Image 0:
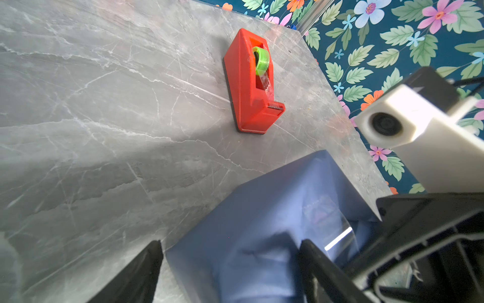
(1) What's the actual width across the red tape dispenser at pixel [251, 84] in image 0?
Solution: roughly 78 mm
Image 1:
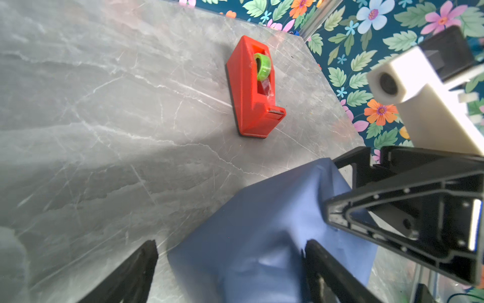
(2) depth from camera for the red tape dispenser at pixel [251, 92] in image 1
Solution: roughly 269 mm
